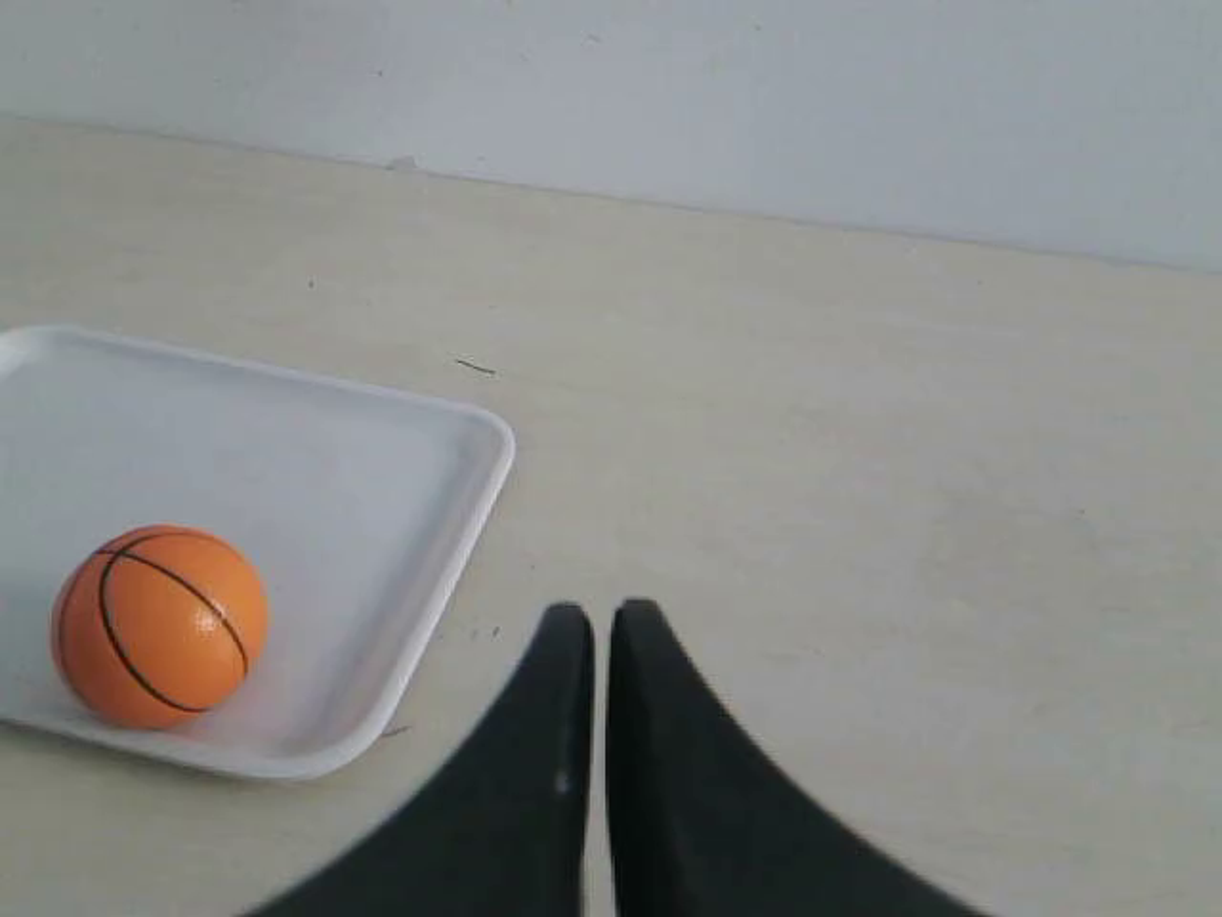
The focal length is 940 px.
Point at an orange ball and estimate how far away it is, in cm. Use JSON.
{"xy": [159, 623], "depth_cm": 27.2}
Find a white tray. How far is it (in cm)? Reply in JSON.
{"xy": [327, 449], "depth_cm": 41.6}
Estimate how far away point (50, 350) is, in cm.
45.8
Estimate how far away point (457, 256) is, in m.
0.577
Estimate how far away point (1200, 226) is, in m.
0.625
